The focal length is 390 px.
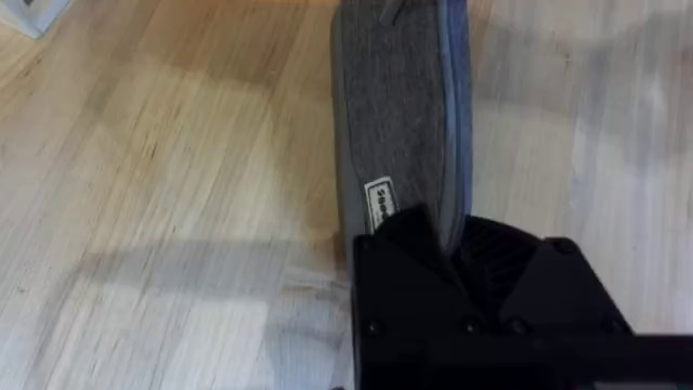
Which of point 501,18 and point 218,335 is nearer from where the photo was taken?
point 218,335

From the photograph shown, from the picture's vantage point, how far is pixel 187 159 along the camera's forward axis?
24.9 centimetres

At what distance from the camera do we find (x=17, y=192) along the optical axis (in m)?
0.226

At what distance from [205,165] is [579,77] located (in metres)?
0.308

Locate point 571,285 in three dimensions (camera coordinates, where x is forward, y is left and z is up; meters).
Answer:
(0.142, -0.082, -0.031)

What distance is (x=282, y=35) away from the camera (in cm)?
28.2

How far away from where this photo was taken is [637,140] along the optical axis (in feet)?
1.078

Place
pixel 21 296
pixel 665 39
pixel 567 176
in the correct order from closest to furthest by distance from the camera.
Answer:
pixel 21 296, pixel 567 176, pixel 665 39

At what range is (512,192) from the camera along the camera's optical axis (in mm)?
293

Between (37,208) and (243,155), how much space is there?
12.0 centimetres

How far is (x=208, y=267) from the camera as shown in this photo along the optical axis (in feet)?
0.782

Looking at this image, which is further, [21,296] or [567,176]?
[567,176]

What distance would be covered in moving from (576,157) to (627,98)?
0.083 meters

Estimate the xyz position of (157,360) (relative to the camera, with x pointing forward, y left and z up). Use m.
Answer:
(0.222, 0.105, -0.091)

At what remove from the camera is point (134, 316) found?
0.224m

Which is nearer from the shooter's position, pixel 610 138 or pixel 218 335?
pixel 218 335

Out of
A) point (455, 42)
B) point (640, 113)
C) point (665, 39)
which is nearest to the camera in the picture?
point (455, 42)

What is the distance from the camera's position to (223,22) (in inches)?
10.82

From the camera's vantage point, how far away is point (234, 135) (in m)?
0.259

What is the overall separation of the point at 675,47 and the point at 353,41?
332mm

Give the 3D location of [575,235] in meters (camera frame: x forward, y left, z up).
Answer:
(0.296, -0.174, -0.027)

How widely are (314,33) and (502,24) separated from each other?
160mm
